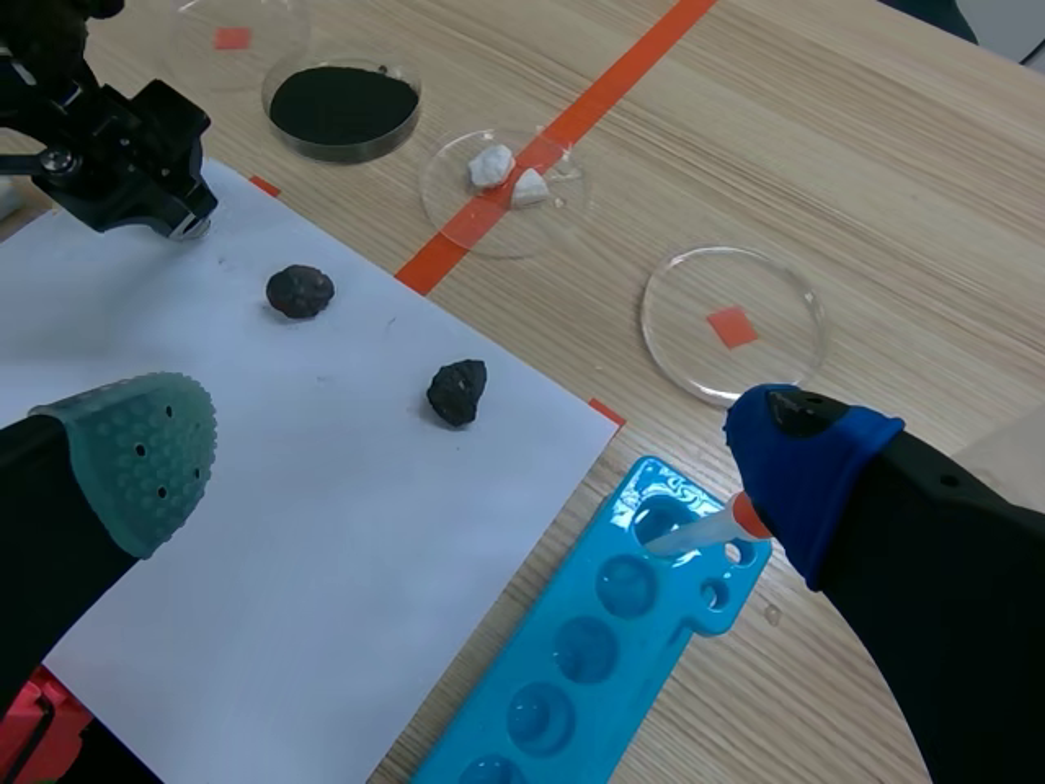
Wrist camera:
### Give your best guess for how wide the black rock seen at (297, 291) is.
About 2.4 cm.

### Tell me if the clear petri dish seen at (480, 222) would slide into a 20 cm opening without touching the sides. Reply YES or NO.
YES

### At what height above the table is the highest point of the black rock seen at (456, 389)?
It reaches 1.9 cm.

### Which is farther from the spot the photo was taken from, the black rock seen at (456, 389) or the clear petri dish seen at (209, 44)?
The clear petri dish.

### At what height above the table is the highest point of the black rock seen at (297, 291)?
Its top is 2.0 cm up.

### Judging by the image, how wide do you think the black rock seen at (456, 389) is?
Best guess: 2.1 cm.

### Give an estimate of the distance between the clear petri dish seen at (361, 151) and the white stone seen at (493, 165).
Roughly 7.5 cm in a straight line.

